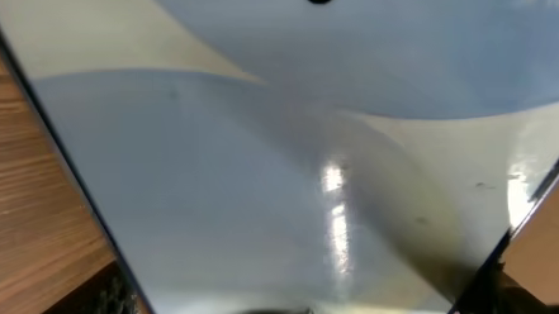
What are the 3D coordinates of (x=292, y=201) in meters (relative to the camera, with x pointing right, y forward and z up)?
(0.002, 0.071, -0.008)

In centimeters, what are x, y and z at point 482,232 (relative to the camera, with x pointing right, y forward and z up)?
(3.6, 7.2, -1.3)

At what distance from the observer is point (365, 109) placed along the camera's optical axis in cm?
5.8

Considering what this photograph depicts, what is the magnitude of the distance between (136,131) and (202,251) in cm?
2.9

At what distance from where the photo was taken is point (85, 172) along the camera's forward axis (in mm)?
68

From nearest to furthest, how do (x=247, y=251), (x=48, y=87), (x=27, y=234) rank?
(x=48, y=87) → (x=247, y=251) → (x=27, y=234)

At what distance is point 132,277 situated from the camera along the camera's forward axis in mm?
87

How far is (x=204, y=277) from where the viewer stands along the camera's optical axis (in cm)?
8.5

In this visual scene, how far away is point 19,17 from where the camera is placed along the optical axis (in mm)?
51

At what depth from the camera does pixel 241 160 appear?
0.07 metres

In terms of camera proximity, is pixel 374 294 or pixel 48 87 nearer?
pixel 48 87

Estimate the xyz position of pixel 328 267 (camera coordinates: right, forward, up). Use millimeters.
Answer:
(10, 81, -21)

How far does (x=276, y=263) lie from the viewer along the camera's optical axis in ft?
0.27

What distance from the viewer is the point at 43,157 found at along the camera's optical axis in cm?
20.7

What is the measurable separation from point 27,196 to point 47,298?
9.6 cm

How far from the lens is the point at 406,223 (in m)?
0.07

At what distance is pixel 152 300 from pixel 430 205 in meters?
0.06

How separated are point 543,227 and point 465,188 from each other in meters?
0.85

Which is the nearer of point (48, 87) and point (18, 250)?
point (48, 87)

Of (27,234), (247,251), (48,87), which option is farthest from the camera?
(27,234)

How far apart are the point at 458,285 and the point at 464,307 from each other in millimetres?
11
